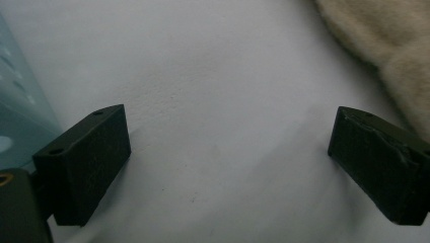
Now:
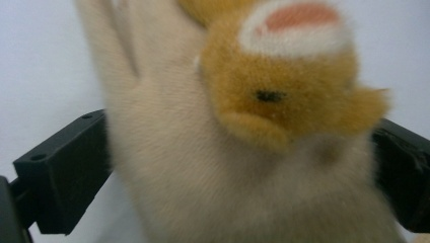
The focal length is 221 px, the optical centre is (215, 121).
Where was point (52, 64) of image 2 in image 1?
out of view
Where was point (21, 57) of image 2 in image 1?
out of view
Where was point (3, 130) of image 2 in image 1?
[197, 16]
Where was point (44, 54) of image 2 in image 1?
out of view
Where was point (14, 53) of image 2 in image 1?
out of view
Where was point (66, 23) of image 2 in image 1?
out of view
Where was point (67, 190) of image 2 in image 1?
on the gripper
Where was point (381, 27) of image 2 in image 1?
out of view
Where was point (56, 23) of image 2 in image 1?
out of view
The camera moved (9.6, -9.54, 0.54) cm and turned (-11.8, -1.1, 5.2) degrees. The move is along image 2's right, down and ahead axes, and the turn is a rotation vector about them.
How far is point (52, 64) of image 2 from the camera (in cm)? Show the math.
In image 1: out of view, so can't triangulate
Depth ≈ 12.3 cm
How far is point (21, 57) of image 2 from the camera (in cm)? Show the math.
In image 1: out of view, so can't triangulate
Depth ≈ 12.4 cm
